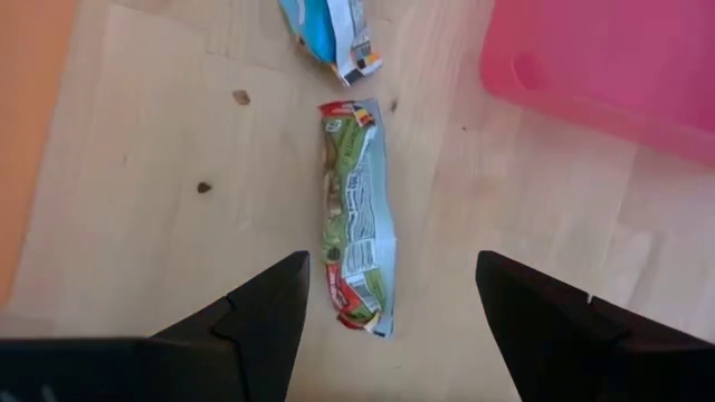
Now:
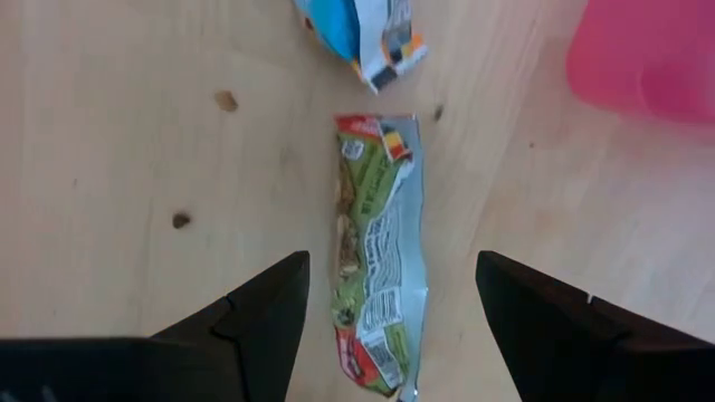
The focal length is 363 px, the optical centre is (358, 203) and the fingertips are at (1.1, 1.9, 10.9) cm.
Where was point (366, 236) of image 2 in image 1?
[346, 188]
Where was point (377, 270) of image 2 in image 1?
[355, 218]
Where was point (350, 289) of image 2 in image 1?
[335, 230]
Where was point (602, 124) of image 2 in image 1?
[512, 114]
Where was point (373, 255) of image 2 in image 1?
[352, 204]
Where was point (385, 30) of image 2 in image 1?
[353, 46]
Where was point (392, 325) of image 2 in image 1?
[370, 270]
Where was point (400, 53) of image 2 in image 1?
[364, 62]
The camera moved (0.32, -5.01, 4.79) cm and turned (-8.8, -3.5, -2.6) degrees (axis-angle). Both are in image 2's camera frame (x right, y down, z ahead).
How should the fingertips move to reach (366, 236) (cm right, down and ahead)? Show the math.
Same point in image 1: (346, 188)
Lens distortion: small
Corrected for the turn = (346, 188) rotated by (8.8, 3.5, 2.6) degrees = (370, 131)
Parallax in y = 131 - 236 = -105 px
Pixels from centre = 131 - 203 = -72 px
Depth = (focal length * move down - pixels from centre * move ahead) / parallax = (363 * (-5.01) - (-72) * 4.79) / (-105) = (-1818.63 - (-344.88)) / (-105) = -1473.75 / (-105) = 14.0 cm
Right of the camera = (x - centre x) * depth / focal length = (366 - 358) * 14.0 / 363 = 0.3 cm
Down from the camera = (y - centre y) * depth / focal length = (236 - 203) * 14.0 / 363 = 1.3 cm
Offset = (right, down, depth) - fingertips = (0.3, 1.3, 14.0) - (1.1, 1.9, 10.9) = (-0.8, -0.6, 3.1) cm
Between the fingers? no
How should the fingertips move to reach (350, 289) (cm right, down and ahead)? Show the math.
Same point in image 1: (335, 230)
Lens distortion: small
Corrected for the turn = (335, 230) rotated by (8.8, 3.5, 2.6) degrees = (357, 174)
Parallax in y = 174 - 289 = -115 px
Pixels from centre = 174 - 203 = -29 px
Depth = (focal length * move down - pixels from centre * move ahead) / parallax = (363 * (-5.01) - (-29) * 4.79) / (-115) = (-1818.63 - (-138.91)) / (-115) = -1679.72 / (-115) = 14.6 cm
Right of the camera = (x - centre x) * depth / focal length = (350 - 358) * 14.6 / 363 = -0.3 cm
Down from the camera = (y - centre y) * depth / focal length = (289 - 203) * 14.6 / 363 = 3.5 cm
Offset = (right, down, depth) - fingertips = (-0.3, 3.5, 14.6) - (1.1, 1.9, 10.9) = (-1.4, 1.6, 3.7) cm
Between the fingers? no
